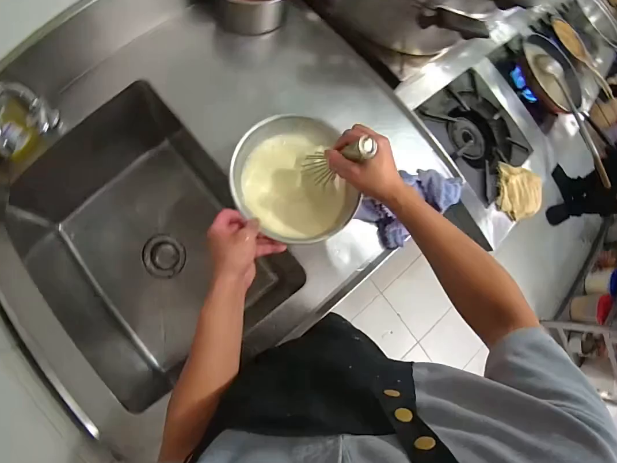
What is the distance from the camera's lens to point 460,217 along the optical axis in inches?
31.19

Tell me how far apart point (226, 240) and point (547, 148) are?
3.251 feet

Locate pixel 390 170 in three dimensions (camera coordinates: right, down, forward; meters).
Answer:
(0.111, -0.081, 0.467)

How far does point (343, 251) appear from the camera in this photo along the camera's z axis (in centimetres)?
63.1

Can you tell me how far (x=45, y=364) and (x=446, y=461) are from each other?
2.047 feet

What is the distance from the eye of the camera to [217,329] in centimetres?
41.9

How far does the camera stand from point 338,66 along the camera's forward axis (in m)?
0.679

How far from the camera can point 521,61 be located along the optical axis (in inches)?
35.18

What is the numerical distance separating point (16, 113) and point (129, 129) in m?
0.309

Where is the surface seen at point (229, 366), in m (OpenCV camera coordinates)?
(-0.095, 0.166, 0.409)

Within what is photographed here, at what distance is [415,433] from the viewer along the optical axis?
23.3cm

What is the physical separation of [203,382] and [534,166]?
3.463 feet

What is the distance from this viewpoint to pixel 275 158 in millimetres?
580

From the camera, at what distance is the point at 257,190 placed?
0.570m

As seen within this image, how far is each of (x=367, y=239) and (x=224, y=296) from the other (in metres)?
0.299

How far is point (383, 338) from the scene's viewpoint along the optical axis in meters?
1.501

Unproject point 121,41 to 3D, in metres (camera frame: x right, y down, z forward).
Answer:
(-0.370, -0.397, 0.582)
